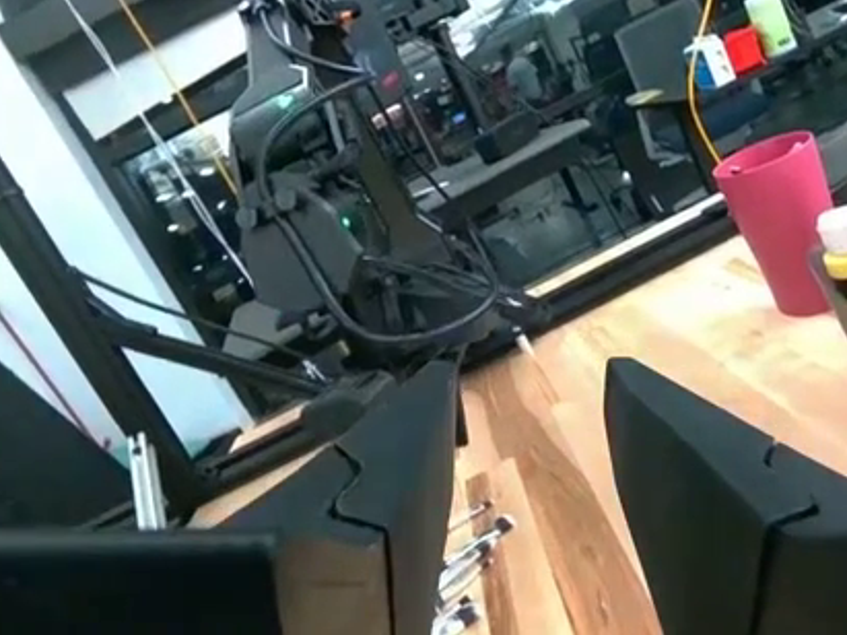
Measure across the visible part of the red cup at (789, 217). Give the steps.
Real size ≈ 14.1 cm
Edges: (758, 144), (828, 307)
Size in the image = √((828 - 758)² + (307 - 144)²) = 177 px
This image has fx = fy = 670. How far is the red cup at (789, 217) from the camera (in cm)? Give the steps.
Depth = focal length · real size / size in the image = 670 · 14.1 / 177 = 53.4 cm
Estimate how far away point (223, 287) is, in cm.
385.9
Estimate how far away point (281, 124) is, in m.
0.432
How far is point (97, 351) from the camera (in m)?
0.717
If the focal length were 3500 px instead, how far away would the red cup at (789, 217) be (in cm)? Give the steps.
Depth = focal length · real size / size in the image = 3500 · 14.1 / 177 = 278.8 cm
